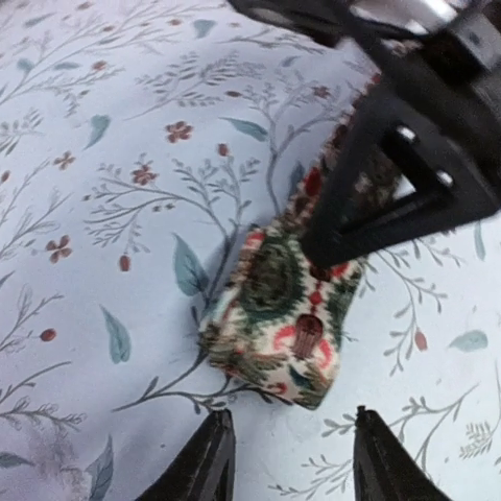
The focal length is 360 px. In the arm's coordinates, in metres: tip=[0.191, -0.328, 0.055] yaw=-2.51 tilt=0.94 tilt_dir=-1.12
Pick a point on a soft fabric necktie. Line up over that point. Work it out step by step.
Soft fabric necktie: pixel (271, 331)
Spot straight below the gripper: (266, 422)
Error right in the picture ~ -0.004 m
Error up in the picture ~ 0.032 m
Picture right, in the arm's axes = (cos(yaw), sin(yaw)) = (cos(-2.51), sin(-2.51)) = (-0.807, -0.590)
Picture up, in the arm's axes = (-sin(yaw), cos(yaw)) = (0.590, -0.807)
Move = error right * picture right + error up * picture up = -0.004 * (-0.807, -0.590) + 0.032 * (0.590, -0.807) = (0.022, -0.023) m
Target = tip + move = (0.191, -0.328) + (0.022, -0.023) = (0.213, -0.351) m
Length of the move = sqrt(0.022**2 + (-0.023)**2) = 0.032 m
Lined up before moving (within 0.02 m)? 0.032 >= 0.02, so no
